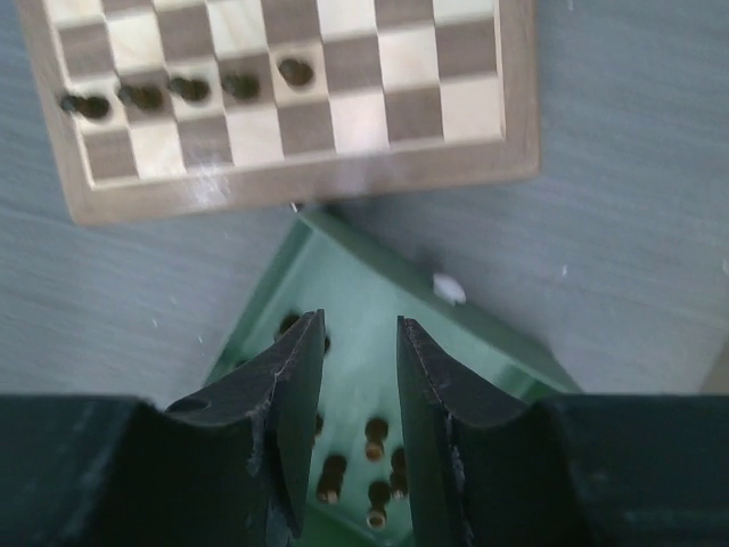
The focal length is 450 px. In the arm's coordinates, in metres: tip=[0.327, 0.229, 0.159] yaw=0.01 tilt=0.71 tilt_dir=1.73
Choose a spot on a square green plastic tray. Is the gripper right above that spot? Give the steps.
Square green plastic tray: at (330, 268)
Going straight down, the gripper lands at: (379, 284)
Error right in the image ≈ -0.038 m
Error up in the image ≈ -0.004 m
Image right, in the arm's axes = (cos(yaw), sin(yaw)) = (cos(0.01), sin(0.01)) = (1.000, 0.010)
Image up, in the arm's axes = (-sin(yaw), cos(yaw)) = (-0.010, 1.000)
Move = error right * image right + error up * image up = -0.038 * (1.000, 0.010) + (-0.004) * (-0.010, 1.000) = (-0.038, -0.004) m
Goal = tip + move = (0.327, 0.229) + (-0.038, -0.004) = (0.289, 0.225) m
Length of the move = sqrt((-0.038)^2 + (-0.004)^2) = 0.038 m
Lined up (within 0.02 m)? 0.038 >= 0.02, so no
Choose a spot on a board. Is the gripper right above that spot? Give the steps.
Board: at (418, 101)
Going straight down, the gripper lands at: (379, 284)
Error right in the image ≈ 0.017 m
Error up in the image ≈ 0.094 m
Image right, in the arm's axes = (cos(yaw), sin(yaw)) = (cos(0.01), sin(0.01)) = (1.000, 0.010)
Image up, in the arm's axes = (-sin(yaw), cos(yaw)) = (-0.010, 1.000)
Move = error right * image right + error up * image up = 0.017 * (1.000, 0.010) + 0.094 * (-0.010, 1.000) = (0.016, 0.094) m
Goal = tip + move = (0.327, 0.229) + (0.016, 0.094) = (0.343, 0.323) m
Length of the move = sqrt(0.016^2 + 0.094^2) = 0.095 m
Lined up (within 0.02 m)? 0.095 >= 0.02, so no
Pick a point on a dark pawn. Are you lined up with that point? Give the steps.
Dark pawn: at (89, 107)
Going straight down, the gripper lands at: (379, 284)
Error right in the image ≈ -0.166 m
Error up in the image ≈ 0.092 m
Image right, in the arm's axes = (cos(yaw), sin(yaw)) = (cos(0.01), sin(0.01)) = (1.000, 0.010)
Image up, in the arm's axes = (-sin(yaw), cos(yaw)) = (-0.010, 1.000)
Move = error right * image right + error up * image up = -0.166 * (1.000, 0.010) + 0.092 * (-0.010, 1.000) = (-0.167, 0.090) m
Goal = tip + move = (0.327, 0.229) + (-0.167, 0.090) = (0.160, 0.319) m
Length of the move = sqrt((-0.167)^2 + 0.090^2) = 0.190 m
Lined up (within 0.02 m)? 0.190 >= 0.02, so no
